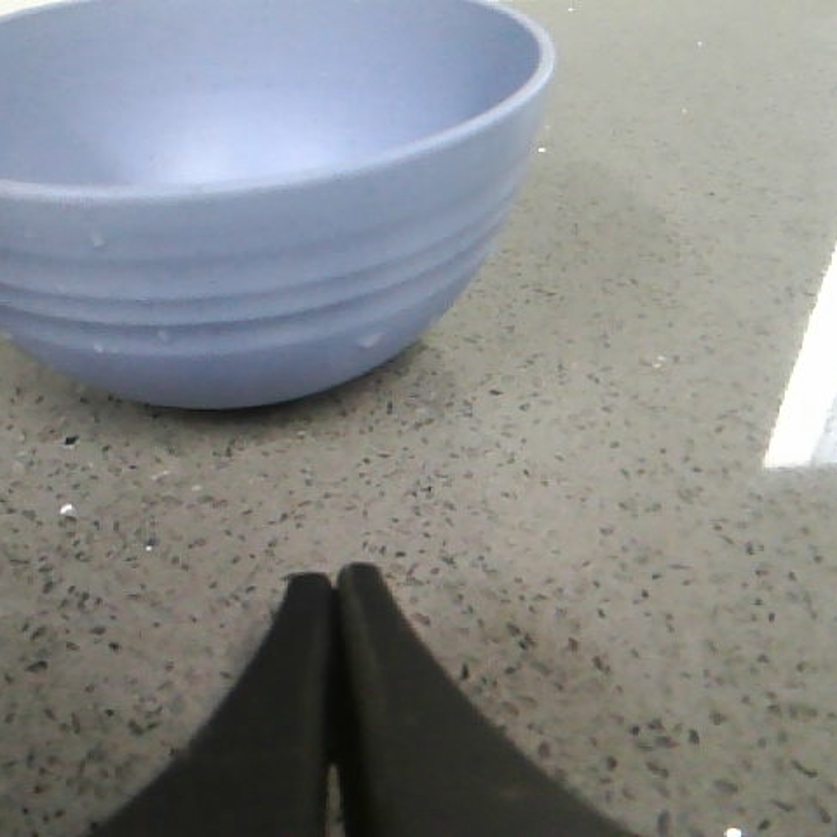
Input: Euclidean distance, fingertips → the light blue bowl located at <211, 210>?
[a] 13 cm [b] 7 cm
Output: [b] 7 cm
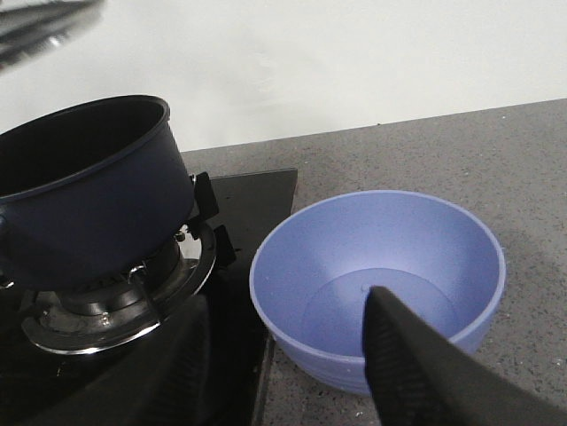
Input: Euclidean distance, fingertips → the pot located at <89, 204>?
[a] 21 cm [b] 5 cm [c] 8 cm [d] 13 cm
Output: [a] 21 cm
